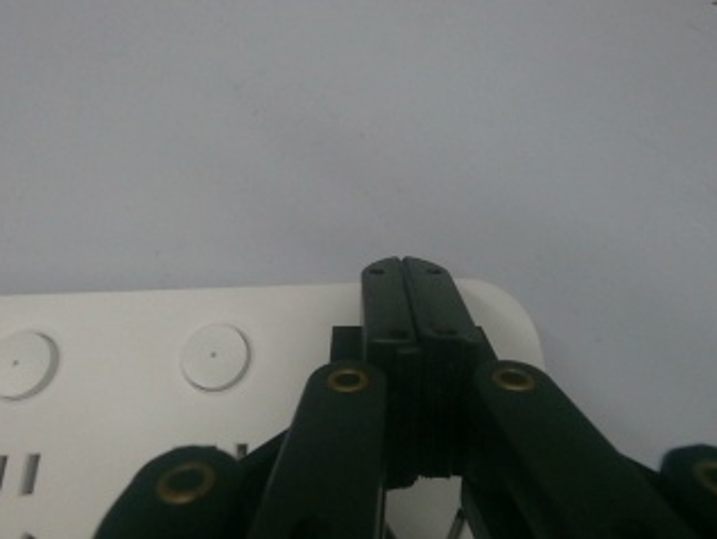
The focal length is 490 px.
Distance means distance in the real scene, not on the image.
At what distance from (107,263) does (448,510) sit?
120mm

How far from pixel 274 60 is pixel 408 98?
0.051m

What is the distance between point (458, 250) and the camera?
6.07 inches

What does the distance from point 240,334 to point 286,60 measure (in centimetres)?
11.6

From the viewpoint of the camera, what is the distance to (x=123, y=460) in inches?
3.83

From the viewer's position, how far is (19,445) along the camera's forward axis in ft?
0.320

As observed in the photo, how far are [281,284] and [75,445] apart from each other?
0.068 metres

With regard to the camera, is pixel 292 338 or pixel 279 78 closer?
pixel 292 338

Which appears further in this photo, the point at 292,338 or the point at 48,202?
the point at 48,202

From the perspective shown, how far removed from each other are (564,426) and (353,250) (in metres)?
0.099

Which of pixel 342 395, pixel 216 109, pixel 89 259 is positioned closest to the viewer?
pixel 342 395

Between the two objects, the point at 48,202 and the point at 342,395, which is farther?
the point at 48,202

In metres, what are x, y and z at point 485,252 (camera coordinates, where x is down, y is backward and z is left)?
(-0.005, -0.155, -0.039)

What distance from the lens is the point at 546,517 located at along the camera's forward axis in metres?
0.051

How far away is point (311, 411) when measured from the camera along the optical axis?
0.210ft

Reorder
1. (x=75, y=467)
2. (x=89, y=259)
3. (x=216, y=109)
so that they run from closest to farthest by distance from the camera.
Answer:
(x=75, y=467), (x=89, y=259), (x=216, y=109)

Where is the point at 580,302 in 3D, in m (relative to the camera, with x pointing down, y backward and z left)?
(0.010, -0.150, -0.067)

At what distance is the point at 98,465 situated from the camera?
9.7 centimetres

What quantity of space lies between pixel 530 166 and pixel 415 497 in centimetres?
12.4

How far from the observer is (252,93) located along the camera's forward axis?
0.570 ft

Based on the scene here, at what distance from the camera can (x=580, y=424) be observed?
61 mm

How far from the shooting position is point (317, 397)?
0.067 m

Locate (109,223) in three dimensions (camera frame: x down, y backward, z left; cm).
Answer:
(-1.5, -15.2, 7.8)
